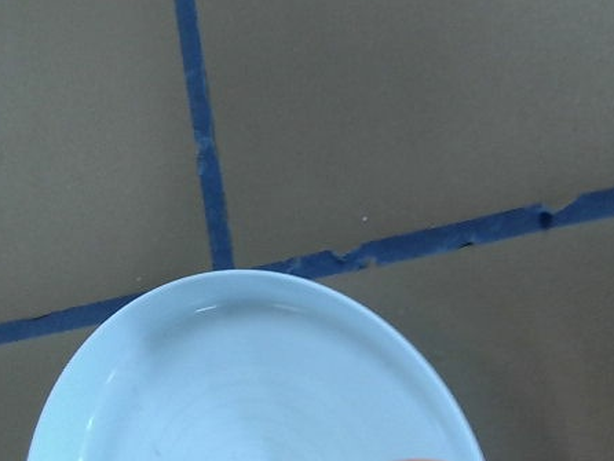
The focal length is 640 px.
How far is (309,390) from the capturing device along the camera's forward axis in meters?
0.237

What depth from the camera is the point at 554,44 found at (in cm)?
22.4

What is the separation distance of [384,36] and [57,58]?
0.159 meters

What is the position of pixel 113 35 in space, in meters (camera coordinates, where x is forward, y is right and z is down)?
(0.301, -0.087, -0.088)

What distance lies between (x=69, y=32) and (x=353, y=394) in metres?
0.214

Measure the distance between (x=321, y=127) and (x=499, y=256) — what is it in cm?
8.7

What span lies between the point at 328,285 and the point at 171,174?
0.087 m

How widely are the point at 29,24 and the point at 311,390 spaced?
0.224 m

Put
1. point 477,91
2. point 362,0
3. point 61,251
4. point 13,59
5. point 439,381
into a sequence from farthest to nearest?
point 13,59, point 61,251, point 362,0, point 477,91, point 439,381

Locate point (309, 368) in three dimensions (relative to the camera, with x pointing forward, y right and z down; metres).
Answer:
(0.238, 0.001, 0.052)

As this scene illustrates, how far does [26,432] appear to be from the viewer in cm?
29.0

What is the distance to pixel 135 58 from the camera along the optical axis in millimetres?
294

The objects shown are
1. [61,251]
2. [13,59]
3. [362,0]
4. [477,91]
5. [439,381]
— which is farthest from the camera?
[13,59]

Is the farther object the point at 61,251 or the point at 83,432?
the point at 61,251

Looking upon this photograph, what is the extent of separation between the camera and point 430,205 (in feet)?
0.762

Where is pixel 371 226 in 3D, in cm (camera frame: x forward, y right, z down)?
(24.0, 2.4, -0.2)

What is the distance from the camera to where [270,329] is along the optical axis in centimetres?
24.4

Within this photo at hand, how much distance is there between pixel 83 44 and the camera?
30.7 cm

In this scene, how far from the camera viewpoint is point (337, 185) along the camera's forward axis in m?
0.248

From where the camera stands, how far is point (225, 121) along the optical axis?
0.272 meters

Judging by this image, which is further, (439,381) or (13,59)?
(13,59)

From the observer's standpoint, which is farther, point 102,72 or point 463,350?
point 102,72

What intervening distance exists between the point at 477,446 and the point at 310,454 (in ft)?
0.213
